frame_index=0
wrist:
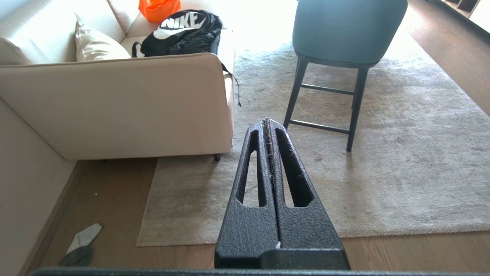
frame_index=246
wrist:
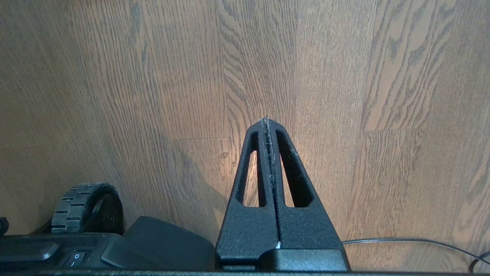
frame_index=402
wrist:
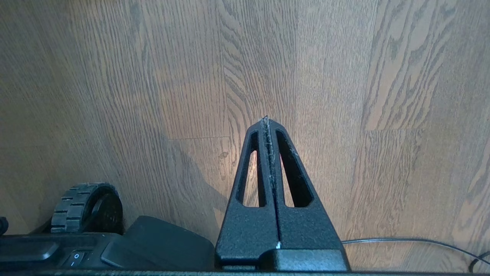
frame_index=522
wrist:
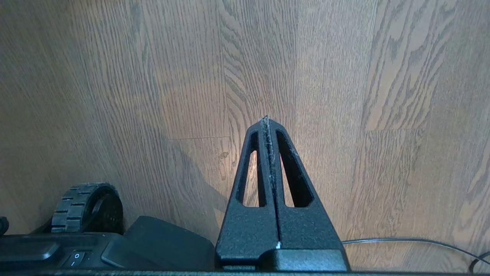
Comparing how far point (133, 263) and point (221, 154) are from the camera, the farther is point (221, 154).
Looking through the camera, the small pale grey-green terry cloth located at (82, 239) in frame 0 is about 110 centimetres away.
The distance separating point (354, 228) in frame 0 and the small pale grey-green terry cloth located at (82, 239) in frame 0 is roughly 121 centimetres.
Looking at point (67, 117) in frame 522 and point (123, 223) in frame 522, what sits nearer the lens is point (67, 117) in frame 522.
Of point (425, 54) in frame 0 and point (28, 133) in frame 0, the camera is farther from point (425, 54) in frame 0.
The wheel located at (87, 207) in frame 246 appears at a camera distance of 43 centimetres.
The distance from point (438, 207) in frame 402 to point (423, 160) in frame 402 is 13 centimetres.
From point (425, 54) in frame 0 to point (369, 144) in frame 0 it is 112 centimetres.
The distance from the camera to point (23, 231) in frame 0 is 100 centimetres.
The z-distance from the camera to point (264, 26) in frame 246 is 40 centimetres.
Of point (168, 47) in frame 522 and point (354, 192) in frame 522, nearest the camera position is point (168, 47) in frame 522.
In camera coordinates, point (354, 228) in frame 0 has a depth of 108 centimetres.
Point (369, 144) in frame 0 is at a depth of 137 centimetres.
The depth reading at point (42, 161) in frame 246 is 51 centimetres.
